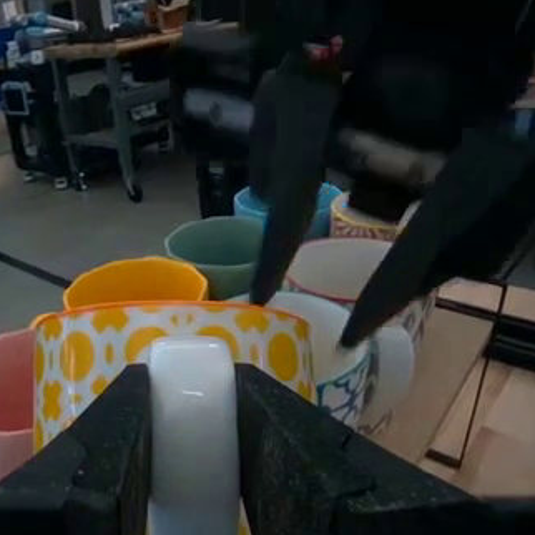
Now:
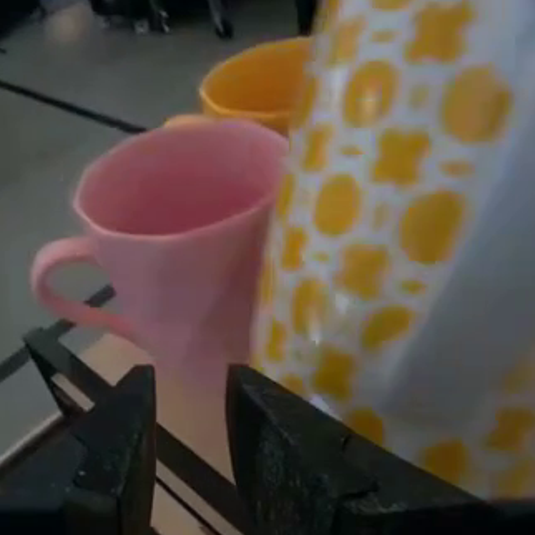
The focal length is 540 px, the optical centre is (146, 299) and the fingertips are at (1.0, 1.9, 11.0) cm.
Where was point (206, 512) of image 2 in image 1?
out of view
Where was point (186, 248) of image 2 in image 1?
[21, 442]
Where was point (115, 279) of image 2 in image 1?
out of view
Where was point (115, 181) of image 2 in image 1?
out of view
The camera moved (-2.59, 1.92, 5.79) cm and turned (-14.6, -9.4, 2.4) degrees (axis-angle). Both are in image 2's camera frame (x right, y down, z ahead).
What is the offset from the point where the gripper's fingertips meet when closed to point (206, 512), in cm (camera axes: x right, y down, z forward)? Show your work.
In image 1: out of view, so can't triangulate
Depth ≈ 18.9 cm
Right of the camera = (x − centre x) × depth ÷ focal length = (206 − 146) × 18.9 ÷ 540 = 2.1 cm
Down from the camera = (y − centre y) × depth ÷ focal length = (512 − 299) × 18.9 ÷ 540 = 7.5 cm
From the fingertips = (right, down, depth) − fingertips = (2.1, 7.5, 18.9) − (1.0, 1.9, 11.0) = (1.1, 5.6, 7.9) cm
Is that point where the fingertips would close? no
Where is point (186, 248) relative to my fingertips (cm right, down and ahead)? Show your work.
In image 1: (21, 442)
Lens distortion: small
Corrected for the turn = (21, 442) rotated by (14.6, 9.4, -2.4) degrees = (118, 302)
Parallax in x = 118 − 186 = -68 px
Pixels from centre = 118 − 146 = -28 px
Depth = (focal length × move right − pixels from centre × move ahead) ÷ parallax = (540 × (-2.59) − (-28) × 5.79) ÷ (-68) = (-1398.6 − (-162.12)) ÷ (-68) = -1236.48 ÷ (-68) = 18.2 cm
Right of the camera = (x − centre x) × depth ÷ focal length = (186 − 146) × 18.2 ÷ 540 = 1.3 cm
Down from the camera = (y − centre y) × depth ÷ focal length = (248 − 299) × 18.2 ÷ 540 = -1.7 cm
From the fingertips = (right, down, depth) − fingertips = (1.3, -1.7, 18.2) − (1.0, 1.9, 11.0) = (0.3, -3.6, 7.2) cm
Is that point where the fingertips would close? no
